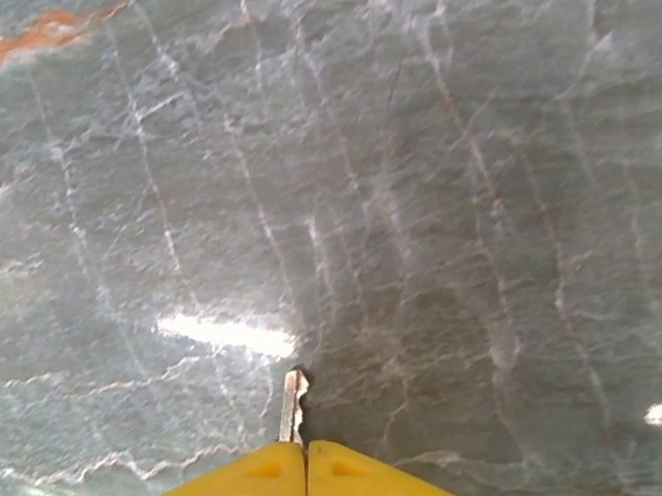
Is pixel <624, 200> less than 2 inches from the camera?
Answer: No.
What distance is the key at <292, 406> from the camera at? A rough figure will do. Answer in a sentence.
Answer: In camera coordinates, the key at <292, 406> has a depth of 4 inches.
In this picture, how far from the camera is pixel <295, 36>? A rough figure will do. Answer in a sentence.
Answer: The range from the camera to pixel <295, 36> is 3 inches.
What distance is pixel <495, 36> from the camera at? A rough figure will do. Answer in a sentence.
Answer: Relative to the camera, pixel <495, 36> sits at a depth of 3 inches.
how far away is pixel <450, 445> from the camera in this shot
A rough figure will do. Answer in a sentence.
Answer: From the lens, pixel <450, 445> is about 4 inches away.
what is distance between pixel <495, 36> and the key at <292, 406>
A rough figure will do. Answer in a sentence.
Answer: The straight-line distance between pixel <495, 36> and the key at <292, 406> is 3 inches.
